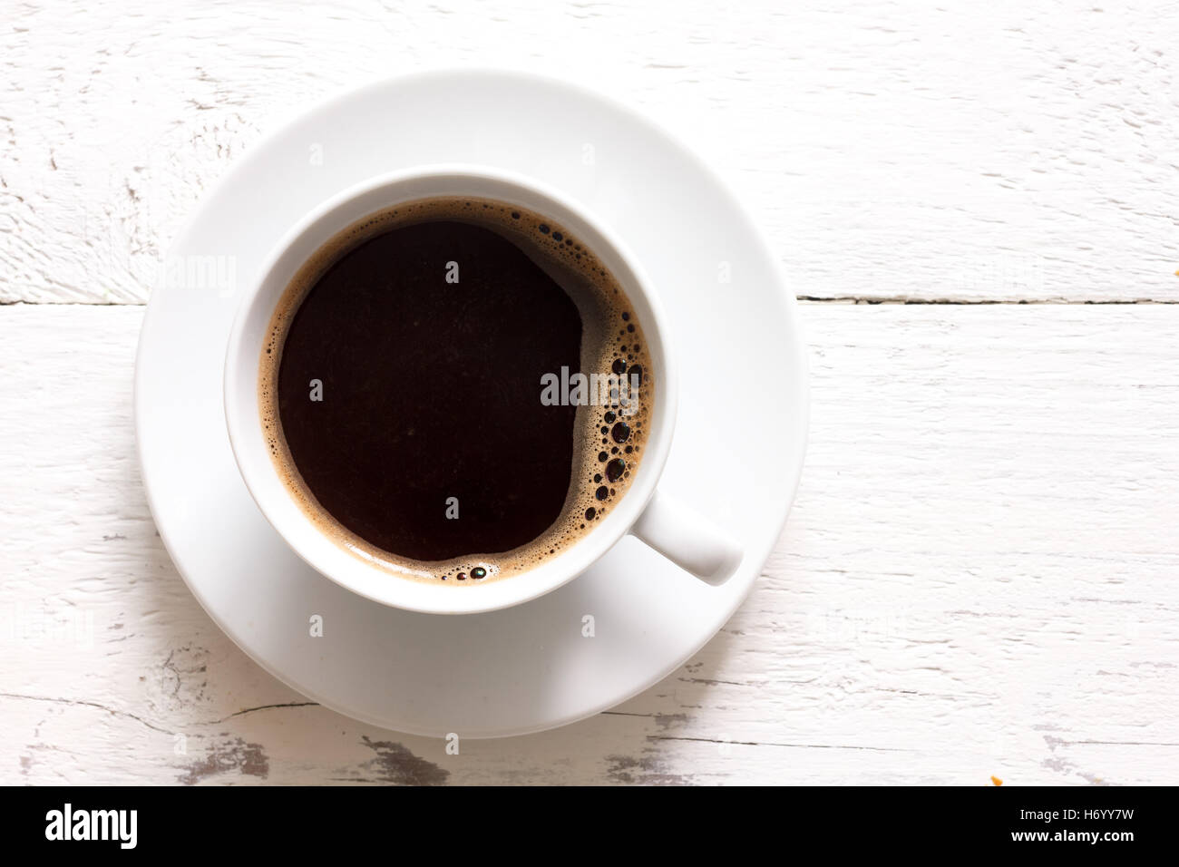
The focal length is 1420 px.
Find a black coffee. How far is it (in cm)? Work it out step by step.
Location: (458, 387)
Opposite edges: (267, 345), (645, 433)
Apparent size = sqrt((645 - 267)^2 + (433 - 345)^2) = 388 px
Real size ≈ 8.3 cm
Depth = focal length * real size / apparent size = 1420 * 8.3 / 388 = 30.4 cm
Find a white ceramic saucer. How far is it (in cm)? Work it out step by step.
Location: (631, 576)
Opposite edges: (267, 670), (692, 156)
Apparent size = sqrt((692 - 267)^2 + (670 - 156)^2) = 667 px
Real size ≈ 14.4 cm
Depth = focal length * real size / apparent size = 1420 * 14.4 / 667 = 30.7 cm
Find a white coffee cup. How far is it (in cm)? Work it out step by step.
Location: (550, 572)
Opposite edges: (256, 282), (730, 572)
Apparent size = sqrt((730 - 256)^2 + (572 - 282)^2) = 556 px
Real size ≈ 11.0 cm
Depth = focal length * real size / apparent size = 1420 * 11.0 / 556 = 28.1 cm
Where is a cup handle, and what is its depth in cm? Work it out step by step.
Location: (688, 540)
Opposite edges: (643, 512), (735, 569)
Apparent size = sqrt((735 - 643)^2 + (569 - 512)^2) = 108 px
Real size ≈ 2.1 cm
Depth = focal length * real size / apparent size = 1420 * 2.1 / 108 = 27.6 cm
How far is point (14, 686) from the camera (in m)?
0.335
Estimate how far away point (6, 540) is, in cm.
33.5
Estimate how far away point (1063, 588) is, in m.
0.347
